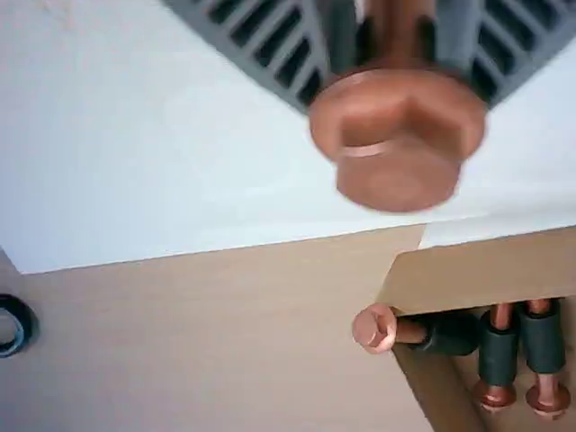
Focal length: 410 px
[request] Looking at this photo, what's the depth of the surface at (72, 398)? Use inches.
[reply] 9.8
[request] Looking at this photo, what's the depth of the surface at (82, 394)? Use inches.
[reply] 9.8
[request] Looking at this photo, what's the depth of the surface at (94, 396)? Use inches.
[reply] 9.8
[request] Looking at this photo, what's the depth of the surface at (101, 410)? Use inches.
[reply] 9.9
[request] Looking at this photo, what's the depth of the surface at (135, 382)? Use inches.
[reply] 9.8
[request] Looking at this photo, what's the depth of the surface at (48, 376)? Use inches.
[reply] 9.8
